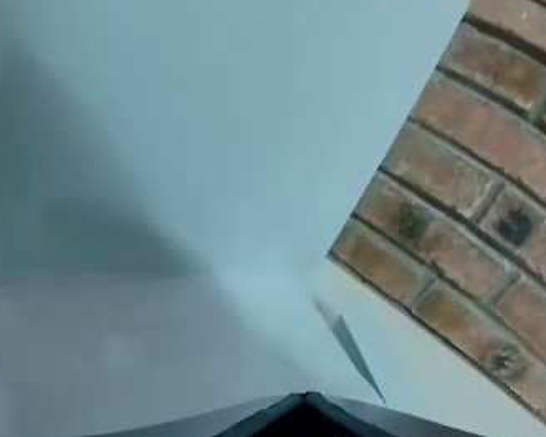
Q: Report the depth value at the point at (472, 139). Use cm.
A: It's roughly 19.0 centimetres from the lens.
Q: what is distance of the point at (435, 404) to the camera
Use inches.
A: 6.3 inches, roughly.
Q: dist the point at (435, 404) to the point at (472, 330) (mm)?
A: About 94 millimetres, straight-line.
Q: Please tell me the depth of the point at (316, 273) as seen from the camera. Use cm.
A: Its depth is about 27.6 centimetres.
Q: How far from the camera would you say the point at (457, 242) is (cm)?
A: Looks like 20.8 centimetres.
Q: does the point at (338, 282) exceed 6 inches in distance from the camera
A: Yes
